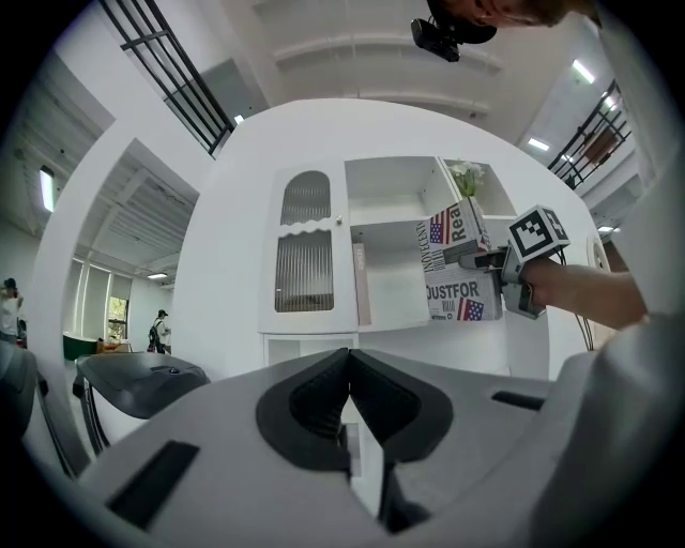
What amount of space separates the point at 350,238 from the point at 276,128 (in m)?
1.568

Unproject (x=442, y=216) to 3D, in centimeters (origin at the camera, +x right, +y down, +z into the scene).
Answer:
(22.9, -12.9, 33.3)

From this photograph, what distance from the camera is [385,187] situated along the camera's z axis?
72.6 centimetres

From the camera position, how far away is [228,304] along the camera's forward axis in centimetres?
74.7

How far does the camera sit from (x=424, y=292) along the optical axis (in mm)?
637

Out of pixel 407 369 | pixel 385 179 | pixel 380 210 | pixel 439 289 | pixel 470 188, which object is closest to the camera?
pixel 407 369

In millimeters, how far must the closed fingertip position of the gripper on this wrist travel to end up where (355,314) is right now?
307

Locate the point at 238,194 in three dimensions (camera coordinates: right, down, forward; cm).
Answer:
(-74.3, -54.4, 94.3)

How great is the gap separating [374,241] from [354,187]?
316mm

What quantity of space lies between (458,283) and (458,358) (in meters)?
0.478

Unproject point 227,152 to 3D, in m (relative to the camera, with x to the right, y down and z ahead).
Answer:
(-1.195, -1.222, 1.204)

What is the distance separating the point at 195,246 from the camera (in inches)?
35.76

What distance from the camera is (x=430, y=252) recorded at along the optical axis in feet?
1.220

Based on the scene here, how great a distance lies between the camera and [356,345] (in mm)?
403

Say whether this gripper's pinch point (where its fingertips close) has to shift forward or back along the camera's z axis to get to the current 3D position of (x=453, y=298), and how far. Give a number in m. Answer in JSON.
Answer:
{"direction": "forward", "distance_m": 0.206}

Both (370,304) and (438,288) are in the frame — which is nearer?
(438,288)

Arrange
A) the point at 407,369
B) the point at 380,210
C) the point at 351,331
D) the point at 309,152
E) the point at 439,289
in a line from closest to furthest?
the point at 407,369, the point at 439,289, the point at 351,331, the point at 380,210, the point at 309,152

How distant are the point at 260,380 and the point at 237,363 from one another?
89.2 cm

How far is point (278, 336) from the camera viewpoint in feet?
1.405

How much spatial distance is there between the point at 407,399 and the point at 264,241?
22.04 inches

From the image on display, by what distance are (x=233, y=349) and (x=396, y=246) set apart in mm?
935

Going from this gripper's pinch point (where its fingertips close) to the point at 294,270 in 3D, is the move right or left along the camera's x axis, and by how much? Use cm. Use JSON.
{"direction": "left", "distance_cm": 15.8}

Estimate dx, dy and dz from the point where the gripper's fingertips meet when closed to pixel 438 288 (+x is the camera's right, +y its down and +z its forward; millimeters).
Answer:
(217, -14, 245)

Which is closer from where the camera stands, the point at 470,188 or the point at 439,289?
the point at 439,289

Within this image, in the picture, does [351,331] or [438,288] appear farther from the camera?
[351,331]

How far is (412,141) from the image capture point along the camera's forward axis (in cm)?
84.7

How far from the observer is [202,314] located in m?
0.763
